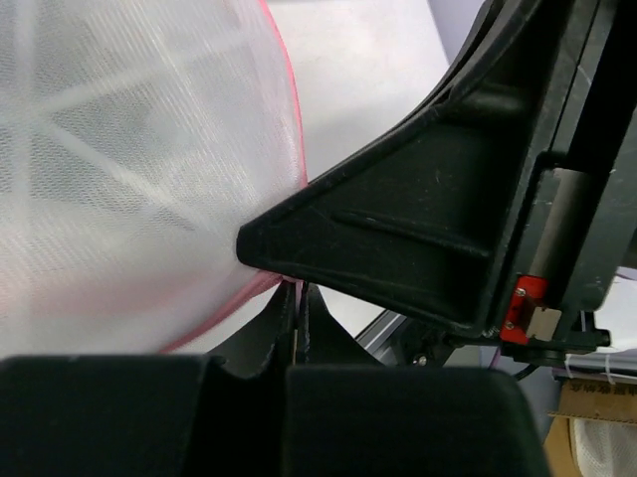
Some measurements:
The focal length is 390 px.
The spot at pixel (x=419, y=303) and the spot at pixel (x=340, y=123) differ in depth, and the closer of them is the spot at pixel (x=419, y=303).
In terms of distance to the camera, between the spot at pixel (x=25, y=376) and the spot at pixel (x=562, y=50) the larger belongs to the spot at pixel (x=562, y=50).
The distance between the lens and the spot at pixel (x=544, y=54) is 8.9 cm.
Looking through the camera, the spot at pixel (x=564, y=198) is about 9.6 cm away.
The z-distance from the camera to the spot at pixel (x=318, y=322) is 9.9 cm.
